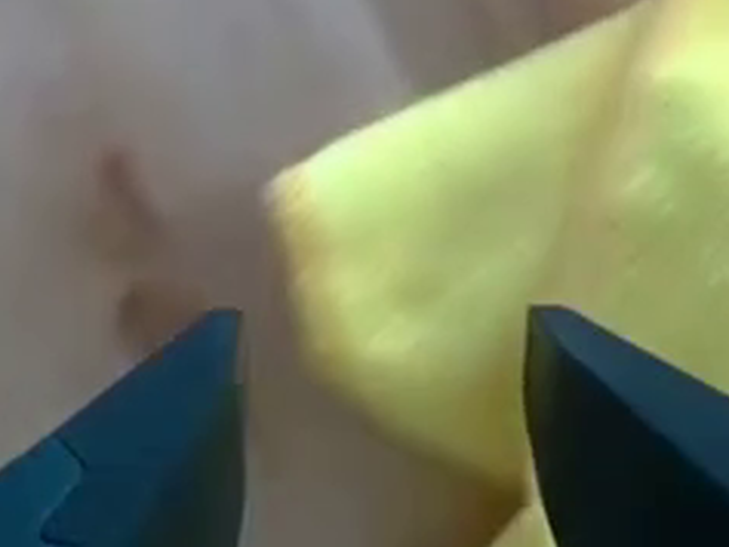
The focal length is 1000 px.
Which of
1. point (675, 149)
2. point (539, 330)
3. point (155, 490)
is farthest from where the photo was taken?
point (675, 149)

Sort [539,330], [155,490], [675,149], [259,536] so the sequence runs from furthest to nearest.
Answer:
1. [259,536]
2. [675,149]
3. [539,330]
4. [155,490]

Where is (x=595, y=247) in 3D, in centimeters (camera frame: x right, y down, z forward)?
(3.1, -0.4, 14.0)

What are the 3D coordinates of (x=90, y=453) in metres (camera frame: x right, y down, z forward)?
(-0.020, 0.013, 0.072)

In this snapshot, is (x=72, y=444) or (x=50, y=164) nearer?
(x=72, y=444)

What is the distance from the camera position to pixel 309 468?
0.159 m

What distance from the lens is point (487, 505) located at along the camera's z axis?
0.541ft

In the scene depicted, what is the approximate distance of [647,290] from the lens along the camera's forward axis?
0.460 ft

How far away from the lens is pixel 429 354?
14.4cm

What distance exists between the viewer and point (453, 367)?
14.5 cm

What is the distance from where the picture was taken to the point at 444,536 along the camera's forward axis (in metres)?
0.164

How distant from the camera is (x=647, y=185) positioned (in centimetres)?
13.8

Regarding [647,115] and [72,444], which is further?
[647,115]

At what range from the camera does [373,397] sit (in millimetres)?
147

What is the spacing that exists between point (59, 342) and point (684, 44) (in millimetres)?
100

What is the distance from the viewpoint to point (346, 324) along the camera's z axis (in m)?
0.142

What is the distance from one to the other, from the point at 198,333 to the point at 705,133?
78 millimetres

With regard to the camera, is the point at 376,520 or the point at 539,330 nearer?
the point at 539,330

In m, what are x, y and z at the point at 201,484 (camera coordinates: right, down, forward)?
(-0.013, 0.016, 0.079)

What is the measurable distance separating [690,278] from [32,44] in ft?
0.328

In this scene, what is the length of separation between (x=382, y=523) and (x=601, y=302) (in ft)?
0.167

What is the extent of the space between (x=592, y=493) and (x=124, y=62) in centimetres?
9.4
